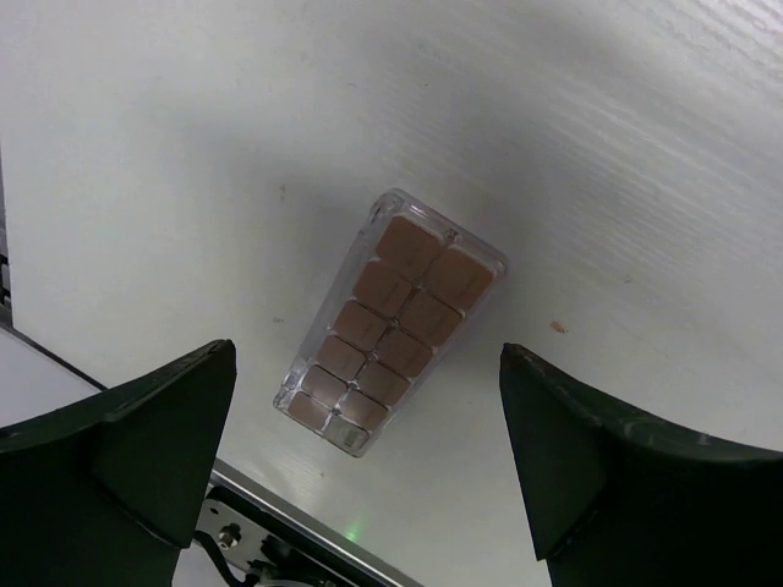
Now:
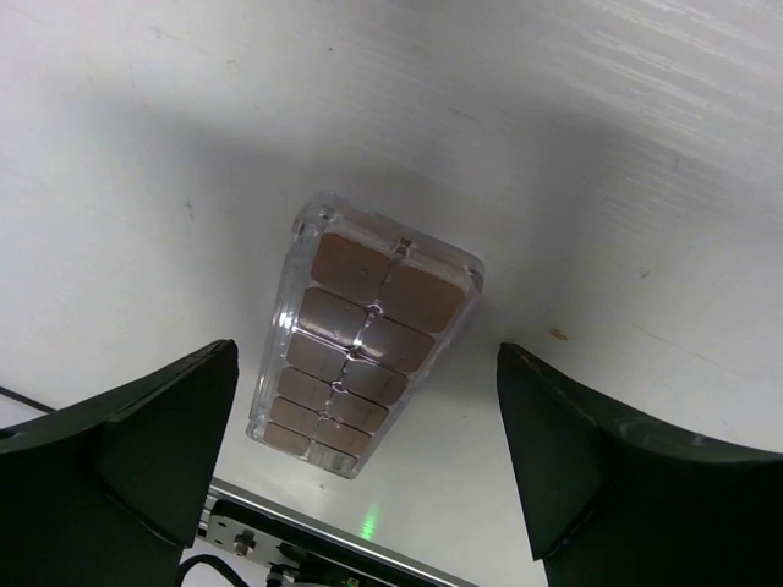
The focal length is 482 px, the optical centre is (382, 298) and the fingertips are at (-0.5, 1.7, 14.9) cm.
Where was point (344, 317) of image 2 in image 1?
[392, 290]
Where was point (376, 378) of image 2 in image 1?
[406, 350]
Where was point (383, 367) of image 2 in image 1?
[414, 340]
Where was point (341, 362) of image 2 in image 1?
[380, 332]
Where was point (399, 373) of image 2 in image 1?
[426, 347]
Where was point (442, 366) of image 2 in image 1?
[461, 347]
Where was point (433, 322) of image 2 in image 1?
[464, 300]
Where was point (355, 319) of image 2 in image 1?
[401, 293]
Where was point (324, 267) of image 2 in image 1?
[387, 245]
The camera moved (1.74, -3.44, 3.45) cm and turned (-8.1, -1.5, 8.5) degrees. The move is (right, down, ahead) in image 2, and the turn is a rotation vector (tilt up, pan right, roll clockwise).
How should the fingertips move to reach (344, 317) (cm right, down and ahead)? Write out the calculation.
Same point in image 1: (392, 290)
Lens distortion: small
With the camera's turn undone = (392, 290) rotated by (8.1, 1.5, -8.5) degrees = (398, 219)
Parallax in y = 219 - 317 = -98 px
Pixels from centre = 219 - 298 = -79 px
Depth = (focal length * move down - pixels from centre * move ahead) / parallax = (482 * (-3.44) - (-79) * 3.45) / (-98) = (-1658.08 - (-272.55)) / (-98) = -1385.53 / (-98) = 14.1 cm
Right of the camera = (x - centre x) * depth / focal length = (344 - 382) * 14.1 / 482 = -1.1 cm
Down from the camera = (y - centre y) * depth / focal length = (317 - 298) * 14.1 / 482 = 0.6 cm
From the fingertips = (right, down, depth) - fingertips = (-1.1, 0.6, 14.1) - (-0.5, 1.7, 14.9) = (-0.6, -1.1, -0.8) cm
Is that point where the fingertips would close? maybe
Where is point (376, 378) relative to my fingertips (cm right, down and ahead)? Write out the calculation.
Same point in image 1: (406, 350)
Lens distortion: small
With the camera's turn undone = (406, 350) rotated by (8.1, 1.5, -8.5) degrees = (421, 277)
Parallax in y = 277 - 378 = -101 px
Pixels from centre = 277 - 298 = -21 px
Depth = (focal length * move down - pixels from centre * move ahead) / parallax = (482 * (-3.44) - (-21) * 3.45) / (-101) = (-1658.08 - (-72.45)) / (-101) = -1585.63 / (-101) = 15.7 cm
Right of the camera = (x - centre x) * depth / focal length = (376 - 382) * 15.7 / 482 = -0.2 cm
Down from the camera = (y - centre y) * depth / focal length = (378 - 298) * 15.7 / 482 = 2.6 cm
From the fingertips = (right, down, depth) - fingertips = (-0.2, 2.6, 15.7) - (-0.5, 1.7, 14.9) = (0.3, 0.9, 0.8) cm
Is that point where the fingertips would close? maybe
